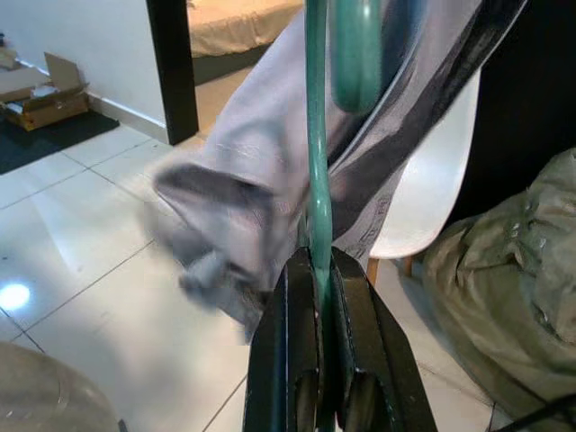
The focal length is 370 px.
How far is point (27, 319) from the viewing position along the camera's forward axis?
989mm

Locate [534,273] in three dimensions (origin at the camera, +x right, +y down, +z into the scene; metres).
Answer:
(0.542, 0.138, 0.793)

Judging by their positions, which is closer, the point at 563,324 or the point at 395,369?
the point at 395,369

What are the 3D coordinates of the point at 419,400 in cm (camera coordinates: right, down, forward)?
(2.3, 3.3, 6.3)

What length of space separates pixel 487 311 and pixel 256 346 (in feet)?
3.25

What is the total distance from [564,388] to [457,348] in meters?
0.23

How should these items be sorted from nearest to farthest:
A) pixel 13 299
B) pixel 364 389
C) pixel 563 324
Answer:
1. pixel 364 389
2. pixel 563 324
3. pixel 13 299

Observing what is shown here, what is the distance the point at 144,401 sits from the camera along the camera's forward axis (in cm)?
85.9

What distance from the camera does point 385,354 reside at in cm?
6.8

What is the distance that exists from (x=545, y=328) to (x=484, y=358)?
171 millimetres

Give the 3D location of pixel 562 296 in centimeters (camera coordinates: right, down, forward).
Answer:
(55.7, 17.4, 72.9)

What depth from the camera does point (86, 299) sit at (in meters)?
1.05

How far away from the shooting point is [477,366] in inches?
35.84

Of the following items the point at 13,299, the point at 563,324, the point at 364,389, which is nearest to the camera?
the point at 364,389

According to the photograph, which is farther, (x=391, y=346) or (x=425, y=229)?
(x=425, y=229)

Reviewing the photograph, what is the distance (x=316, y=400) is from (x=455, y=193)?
0.90 meters

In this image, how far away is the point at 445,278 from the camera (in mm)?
985

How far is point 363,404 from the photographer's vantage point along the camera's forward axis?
64 millimetres

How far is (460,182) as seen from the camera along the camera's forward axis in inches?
34.52

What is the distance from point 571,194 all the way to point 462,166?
0.767ft

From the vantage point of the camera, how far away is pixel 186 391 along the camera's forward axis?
2.909 feet

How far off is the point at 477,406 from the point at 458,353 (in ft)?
0.41

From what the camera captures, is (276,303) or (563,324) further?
(563,324)
